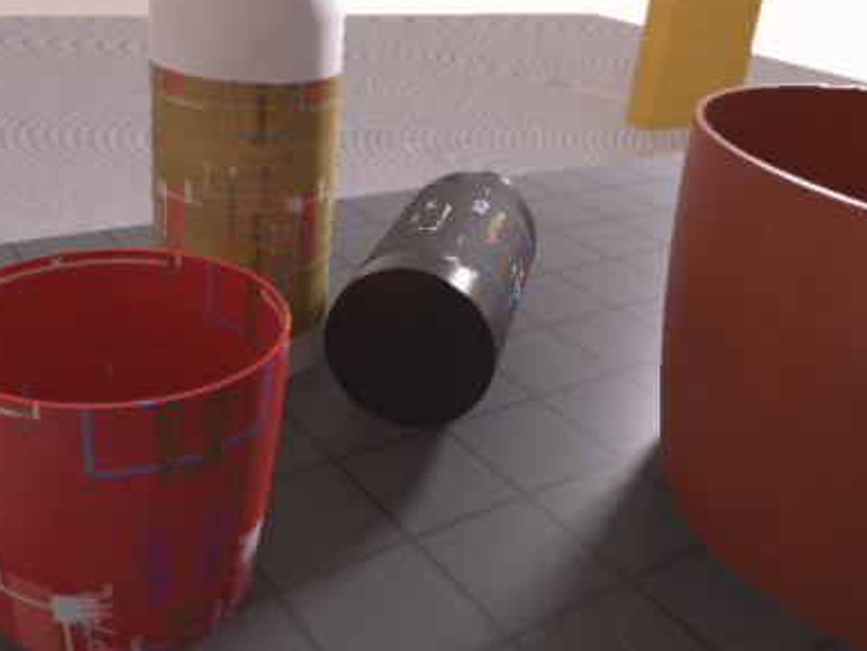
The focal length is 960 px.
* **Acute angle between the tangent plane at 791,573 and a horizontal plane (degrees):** 78
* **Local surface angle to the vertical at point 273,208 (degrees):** 0
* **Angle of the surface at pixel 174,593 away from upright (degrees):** 7
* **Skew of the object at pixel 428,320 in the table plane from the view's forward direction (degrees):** 9
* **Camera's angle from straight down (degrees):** 64
